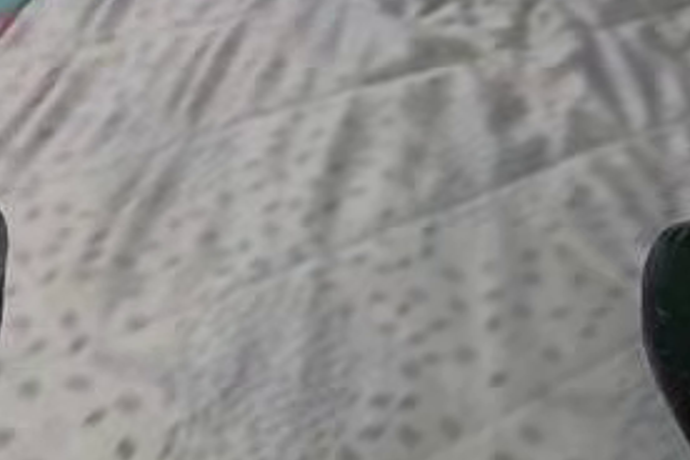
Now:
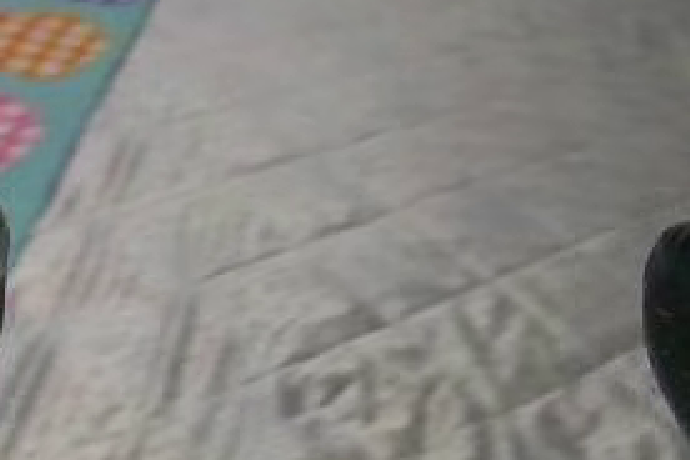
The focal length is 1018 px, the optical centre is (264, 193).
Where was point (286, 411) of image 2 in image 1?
[387, 11]
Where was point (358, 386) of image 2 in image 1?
[455, 5]
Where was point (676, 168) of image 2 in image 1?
out of view
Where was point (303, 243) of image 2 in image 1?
out of view
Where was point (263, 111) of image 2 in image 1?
out of view
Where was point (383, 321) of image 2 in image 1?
out of view
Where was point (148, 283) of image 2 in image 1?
out of view
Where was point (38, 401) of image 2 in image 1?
out of view
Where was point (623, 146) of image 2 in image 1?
out of view
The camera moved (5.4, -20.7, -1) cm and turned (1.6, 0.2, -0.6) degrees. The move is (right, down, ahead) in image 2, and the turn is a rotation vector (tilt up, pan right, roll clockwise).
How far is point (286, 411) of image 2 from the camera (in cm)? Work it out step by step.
In image 1: (387, 11)
Lens distortion: small
With the camera's turn undone = (387, 11) rotated by (-1.6, -0.2, 0.6) degrees = (385, 42)
Disparity in y = 42 − 411 = -369 px
Pixels from centre = 42 − 193 = -151 px
Depth = (focal length × move down − pixels from centre × move ahead) ÷ disparity = (1018 × (-20.7) − (-151) × (-1)) ÷ (-369) = (-21072.6 − 151) ÷ (-369) = -21223.6 ÷ (-369) = 57.5 cm
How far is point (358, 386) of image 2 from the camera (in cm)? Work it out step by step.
In image 1: (455, 5)
Lens distortion: small
With the camera's turn undone = (455, 5) rotated by (-1.6, -0.2, 0.6) degrees = (452, 36)
Disparity in y = 36 − 386 = -350 px
Pixels from centre = 36 − 193 = -157 px
Depth = (focal length × move down − pixels from centre × move ahead) ÷ disparity = (1018 × (-20.7) − (-157) × (-1)) ÷ (-350) = (-21072.6 − 157) ÷ (-350) = -21229.6 ÷ (-350) = 60.7 cm
